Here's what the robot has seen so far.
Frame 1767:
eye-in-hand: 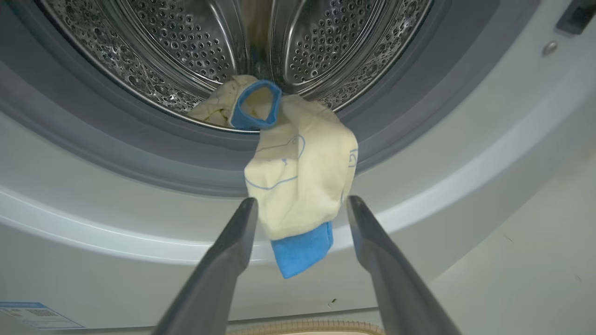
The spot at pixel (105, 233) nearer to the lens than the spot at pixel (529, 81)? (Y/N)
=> N
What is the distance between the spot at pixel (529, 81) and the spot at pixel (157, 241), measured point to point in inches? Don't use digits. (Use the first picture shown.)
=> Twelve inches
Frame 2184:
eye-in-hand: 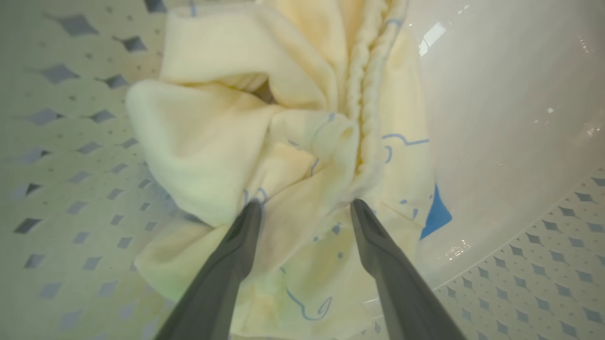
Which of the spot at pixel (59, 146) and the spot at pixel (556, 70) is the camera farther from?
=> The spot at pixel (556, 70)
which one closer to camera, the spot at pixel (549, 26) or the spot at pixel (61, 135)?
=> The spot at pixel (61, 135)
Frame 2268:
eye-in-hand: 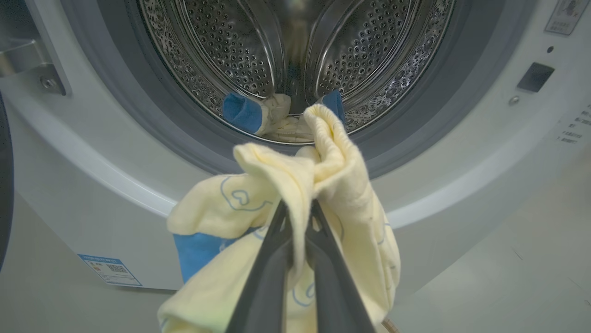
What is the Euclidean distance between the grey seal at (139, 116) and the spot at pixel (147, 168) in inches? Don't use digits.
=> Two inches
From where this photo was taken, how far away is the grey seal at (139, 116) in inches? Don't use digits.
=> Eight inches
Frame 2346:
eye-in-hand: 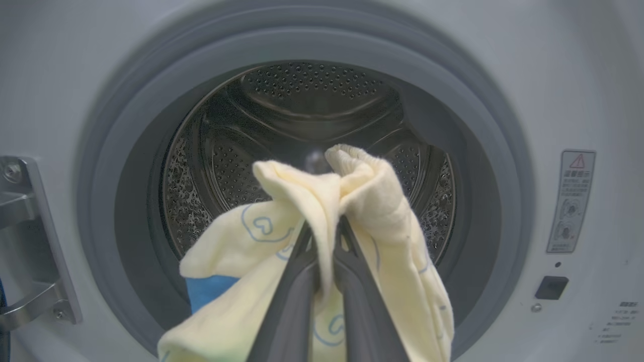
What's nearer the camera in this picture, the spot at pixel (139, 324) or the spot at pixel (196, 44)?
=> The spot at pixel (196, 44)
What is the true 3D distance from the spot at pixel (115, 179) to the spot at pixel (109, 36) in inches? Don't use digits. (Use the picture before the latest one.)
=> Five inches
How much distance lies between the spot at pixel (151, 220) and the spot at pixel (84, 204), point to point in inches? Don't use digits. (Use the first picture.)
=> Two inches
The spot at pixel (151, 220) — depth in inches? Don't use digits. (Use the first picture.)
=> Seven inches
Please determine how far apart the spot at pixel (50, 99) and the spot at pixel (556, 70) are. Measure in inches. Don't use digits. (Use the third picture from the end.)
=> Nine inches
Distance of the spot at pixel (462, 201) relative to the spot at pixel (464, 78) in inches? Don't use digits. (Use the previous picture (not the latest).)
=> Six inches
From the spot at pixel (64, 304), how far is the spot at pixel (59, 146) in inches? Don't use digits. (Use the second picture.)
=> Two inches
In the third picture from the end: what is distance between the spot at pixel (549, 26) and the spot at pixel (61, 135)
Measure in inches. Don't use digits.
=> Nine inches
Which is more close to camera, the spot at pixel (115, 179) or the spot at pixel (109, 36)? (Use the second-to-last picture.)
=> The spot at pixel (109, 36)
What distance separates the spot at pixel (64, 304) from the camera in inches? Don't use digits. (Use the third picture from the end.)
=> Three inches
